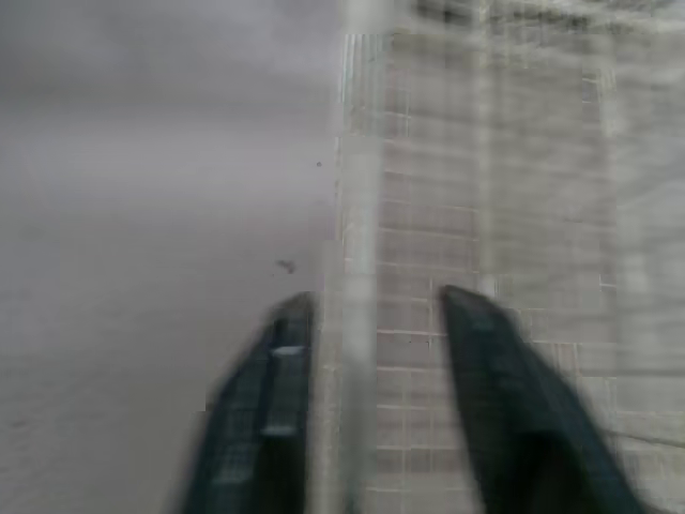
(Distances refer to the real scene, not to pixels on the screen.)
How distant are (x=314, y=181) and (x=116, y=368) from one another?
0.109m

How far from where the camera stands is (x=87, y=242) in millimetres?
164

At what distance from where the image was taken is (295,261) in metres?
0.176

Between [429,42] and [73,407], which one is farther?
[429,42]

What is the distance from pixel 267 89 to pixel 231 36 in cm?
3.2

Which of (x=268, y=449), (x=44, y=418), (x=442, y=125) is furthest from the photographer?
(x=442, y=125)

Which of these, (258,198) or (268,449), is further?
(258,198)

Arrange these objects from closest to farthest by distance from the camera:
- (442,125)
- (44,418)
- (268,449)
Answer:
(268,449) < (44,418) < (442,125)

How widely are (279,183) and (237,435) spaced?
5.40 inches

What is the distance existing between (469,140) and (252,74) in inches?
4.39

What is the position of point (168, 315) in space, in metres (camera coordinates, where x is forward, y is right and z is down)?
(0.162, -0.068, 0.022)

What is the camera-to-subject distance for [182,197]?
6.89 inches

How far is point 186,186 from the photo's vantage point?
176mm

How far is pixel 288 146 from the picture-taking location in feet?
0.620

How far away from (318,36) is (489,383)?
0.192 m

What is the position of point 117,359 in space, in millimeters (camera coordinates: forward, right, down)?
(155, -85, 38)

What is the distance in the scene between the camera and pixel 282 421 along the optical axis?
0.064 metres

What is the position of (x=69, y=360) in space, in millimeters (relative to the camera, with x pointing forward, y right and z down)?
(153, -101, 38)

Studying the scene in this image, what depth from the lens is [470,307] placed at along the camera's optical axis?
0.083m

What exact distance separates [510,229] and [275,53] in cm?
14.2

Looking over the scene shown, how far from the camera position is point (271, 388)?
0.067 m

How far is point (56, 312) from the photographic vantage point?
0.512ft
